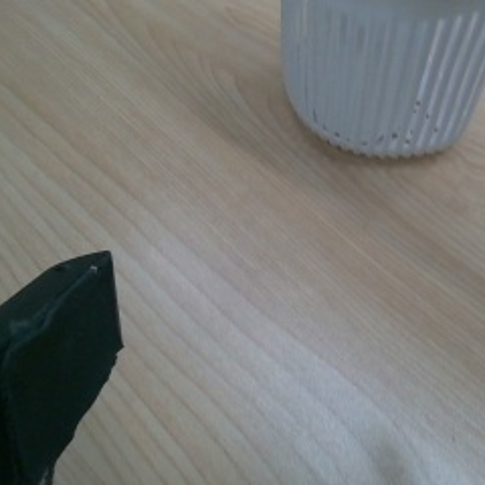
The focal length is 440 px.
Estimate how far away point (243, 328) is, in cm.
17.8
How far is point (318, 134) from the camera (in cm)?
23.4
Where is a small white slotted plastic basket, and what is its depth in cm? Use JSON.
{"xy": [386, 57], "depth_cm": 17.8}
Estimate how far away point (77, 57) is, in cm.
29.4
